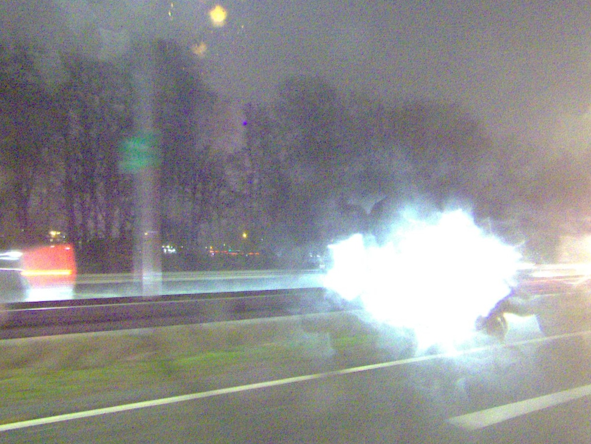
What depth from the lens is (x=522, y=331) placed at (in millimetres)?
8156

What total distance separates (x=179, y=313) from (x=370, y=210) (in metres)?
25.0

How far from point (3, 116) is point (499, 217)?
1141 inches

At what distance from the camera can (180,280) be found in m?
20.2

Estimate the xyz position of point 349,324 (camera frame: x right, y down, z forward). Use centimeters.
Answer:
(85, 156, 767)

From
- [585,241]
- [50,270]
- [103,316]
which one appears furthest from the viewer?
[585,241]

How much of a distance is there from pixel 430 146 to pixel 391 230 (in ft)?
19.3

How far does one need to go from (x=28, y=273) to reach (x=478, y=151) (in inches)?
1118

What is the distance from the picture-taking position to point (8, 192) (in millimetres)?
18041

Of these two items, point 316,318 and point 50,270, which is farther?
point 50,270

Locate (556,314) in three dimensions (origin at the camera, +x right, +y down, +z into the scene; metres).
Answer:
(5.00, 1.71, 9.67)

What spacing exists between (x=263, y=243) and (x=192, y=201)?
8.95 meters

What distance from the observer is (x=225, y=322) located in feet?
22.3

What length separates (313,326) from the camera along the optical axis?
24.1 ft

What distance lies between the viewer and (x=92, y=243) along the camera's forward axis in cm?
1857

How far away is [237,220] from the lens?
916 inches

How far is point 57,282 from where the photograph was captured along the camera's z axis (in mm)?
11133

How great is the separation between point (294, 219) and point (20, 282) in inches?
798

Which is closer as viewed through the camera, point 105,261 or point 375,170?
point 105,261

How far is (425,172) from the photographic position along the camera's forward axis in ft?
102

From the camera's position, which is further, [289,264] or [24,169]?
[289,264]

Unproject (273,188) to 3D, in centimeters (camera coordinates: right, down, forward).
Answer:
(-188, -264, 4034)

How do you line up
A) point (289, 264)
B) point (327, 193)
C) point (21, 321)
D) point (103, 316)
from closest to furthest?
point (21, 321) < point (103, 316) < point (289, 264) < point (327, 193)
